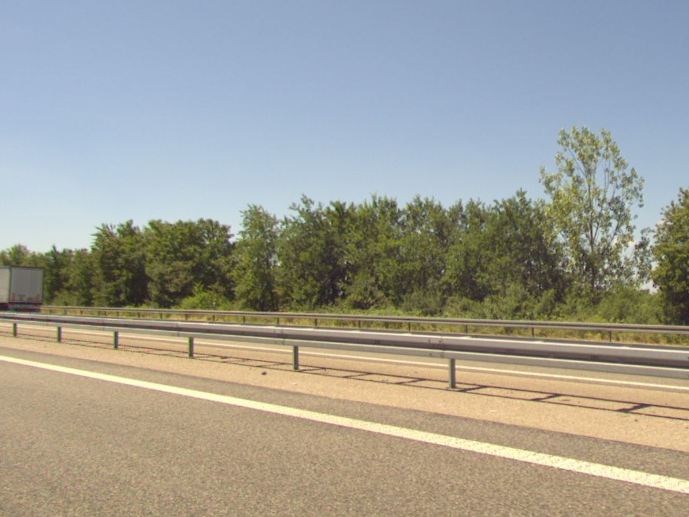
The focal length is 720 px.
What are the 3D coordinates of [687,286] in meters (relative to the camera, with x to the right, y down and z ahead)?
(14.07, 1.08, 27.74)

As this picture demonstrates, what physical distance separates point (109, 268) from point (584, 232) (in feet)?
165

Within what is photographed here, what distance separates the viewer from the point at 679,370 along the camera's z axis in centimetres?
730

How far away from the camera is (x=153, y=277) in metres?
66.6

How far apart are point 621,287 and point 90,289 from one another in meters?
63.8

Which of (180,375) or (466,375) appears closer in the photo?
(466,375)

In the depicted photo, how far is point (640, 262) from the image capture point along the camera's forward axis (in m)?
36.2

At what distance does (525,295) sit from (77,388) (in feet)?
89.0

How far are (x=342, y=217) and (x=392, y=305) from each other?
33.2ft

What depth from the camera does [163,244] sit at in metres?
67.8

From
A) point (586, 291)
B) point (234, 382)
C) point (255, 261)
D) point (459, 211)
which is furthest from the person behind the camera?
point (255, 261)

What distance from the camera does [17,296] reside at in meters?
63.5

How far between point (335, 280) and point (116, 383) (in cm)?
3981

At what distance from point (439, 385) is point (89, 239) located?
68649mm

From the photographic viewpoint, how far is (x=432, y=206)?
48.7 meters

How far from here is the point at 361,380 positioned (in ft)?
39.9

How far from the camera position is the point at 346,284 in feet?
177

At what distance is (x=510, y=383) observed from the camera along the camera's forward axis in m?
11.3

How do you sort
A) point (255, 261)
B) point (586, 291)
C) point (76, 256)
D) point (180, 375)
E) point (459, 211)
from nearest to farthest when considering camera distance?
point (180, 375), point (586, 291), point (459, 211), point (255, 261), point (76, 256)

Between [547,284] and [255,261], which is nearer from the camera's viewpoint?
[547,284]

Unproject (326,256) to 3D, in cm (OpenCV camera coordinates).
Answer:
(-110, -13, 5120)

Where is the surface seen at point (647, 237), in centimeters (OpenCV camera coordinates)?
(1556, -107, 3516)
